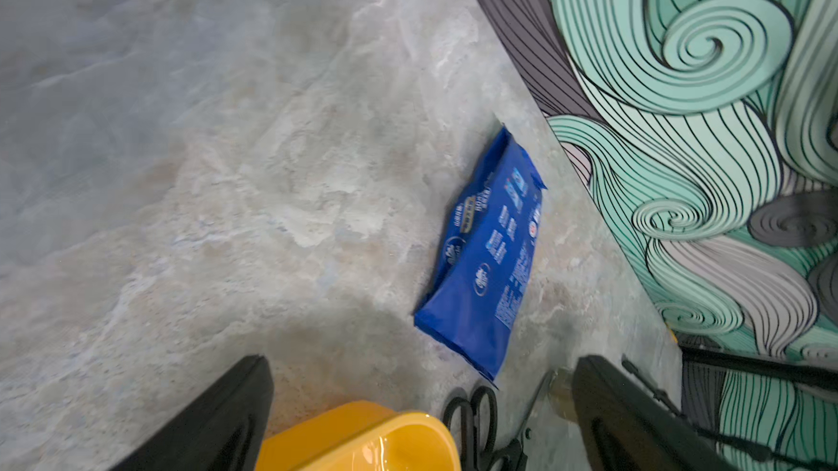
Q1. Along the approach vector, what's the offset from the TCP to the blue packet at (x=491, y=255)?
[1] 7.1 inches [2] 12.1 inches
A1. [1] 7.1 inches

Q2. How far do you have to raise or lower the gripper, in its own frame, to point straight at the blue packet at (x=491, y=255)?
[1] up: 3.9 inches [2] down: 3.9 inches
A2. [2] down: 3.9 inches

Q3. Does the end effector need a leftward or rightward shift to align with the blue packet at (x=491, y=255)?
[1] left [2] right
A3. [2] right

